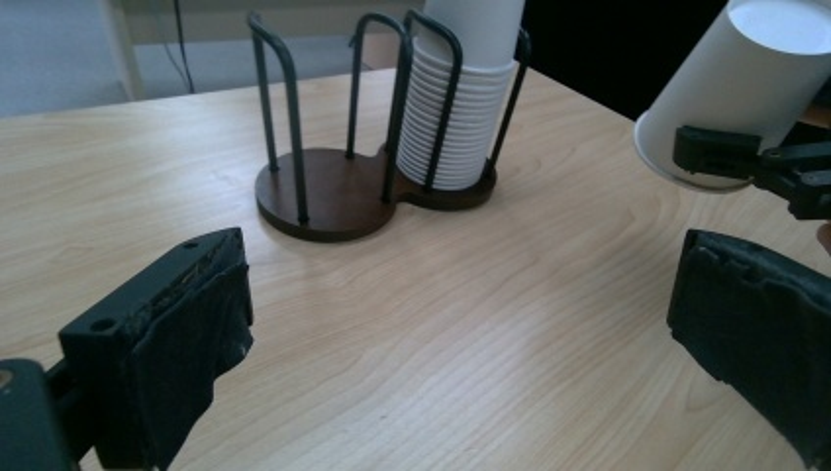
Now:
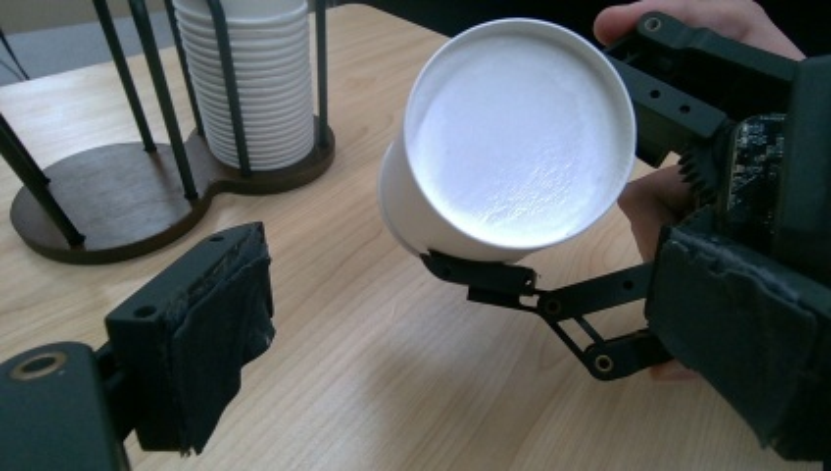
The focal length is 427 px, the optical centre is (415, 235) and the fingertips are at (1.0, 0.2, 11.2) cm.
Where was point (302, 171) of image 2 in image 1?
[470, 196]
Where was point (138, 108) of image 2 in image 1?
[351, 122]
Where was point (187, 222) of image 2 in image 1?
[379, 221]
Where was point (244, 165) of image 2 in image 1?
[428, 183]
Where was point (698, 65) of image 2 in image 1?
out of view
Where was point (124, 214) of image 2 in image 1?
[331, 206]
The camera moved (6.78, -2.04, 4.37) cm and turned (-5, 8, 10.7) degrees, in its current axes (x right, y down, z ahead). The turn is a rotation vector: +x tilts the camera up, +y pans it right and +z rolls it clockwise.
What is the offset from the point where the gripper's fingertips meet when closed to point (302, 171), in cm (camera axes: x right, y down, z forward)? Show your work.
Same point in image 1: (470, 196)
Lens distortion: small
Corrected for the turn = (470, 196) rotated by (5, -8, -10.7) degrees = (399, 155)
Disparity in x = 399 − 302 = 97 px
Pixels from centre = 399 − 415 = -16 px
Depth = (focal length × move right − pixels from centre × move ahead) ÷ disparity = (427 × 6.78 − (-16) × 4.37) ÷ 97 = (2895.06 − (-69.92)) ÷ 97 = 2964.98 ÷ 97 = 30.6 cm
Right of the camera = (x − centre x) × depth ÷ focal length = (302 − 415) × 30.6 ÷ 427 = -8.1 cm
Down from the camera = (y − centre y) × depth ÷ focal length = (171 − 235) × 30.6 ÷ 427 = -4.6 cm
Offset = (right, down, depth) − fingertips = (-8.1, -4.6, 30.6) − (1.0, 0.2, 11.2) = (-9.1, -4.8, 19.4) cm
Would the fingertips close on that exact spot? no
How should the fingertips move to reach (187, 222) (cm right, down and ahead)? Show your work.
Same point in image 1: (379, 221)
Lens distortion: small
Corrected for the turn = (379, 221) rotated by (5, -8, -10.7) degrees = (312, 196)
Disparity in x = 312 − 187 = 125 px
Pixels from centre = 312 − 415 = -103 px
Depth = (focal length × move right − pixels from centre × move ahead) ÷ disparity = (427 × 6.78 − (-103) × 4.37) ÷ 125 = (2895.06 − (-450.11)) ÷ 125 = 3345.17 ÷ 125 = 26.8 cm
Right of the camera = (x − centre x) × depth ÷ focal length = (187 − 415) × 26.8 ÷ 427 = -14.3 cm
Down from the camera = (y − centre y) × depth ÷ focal length = (222 − 235) × 26.8 ÷ 427 = -0.8 cm
Offset = (right, down, depth) − fingertips = (-14.3, -0.8, 26.8) − (1.0, 0.2, 11.2) = (-15.3, -1.0, 15.6) cm
Would the fingertips close on that exact spot? no
